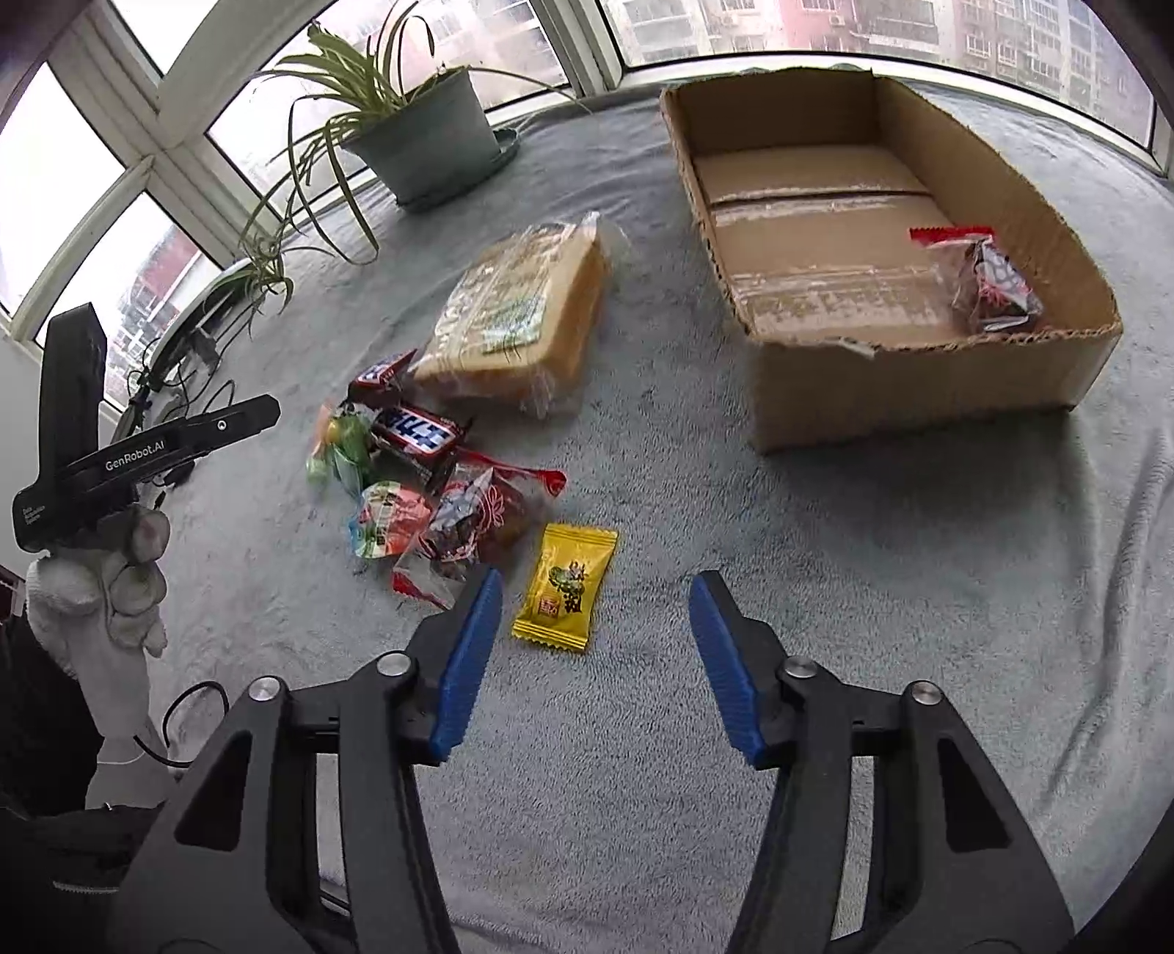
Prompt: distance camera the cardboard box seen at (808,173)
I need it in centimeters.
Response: approx. 22.2 cm

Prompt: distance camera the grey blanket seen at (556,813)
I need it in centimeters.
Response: approx. 12.6 cm

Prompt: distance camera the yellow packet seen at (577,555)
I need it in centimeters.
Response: approx. 16.6 cm

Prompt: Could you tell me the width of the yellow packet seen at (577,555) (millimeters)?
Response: approx. 24 mm

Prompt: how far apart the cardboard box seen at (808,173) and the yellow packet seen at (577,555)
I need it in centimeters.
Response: approx. 27.1 cm

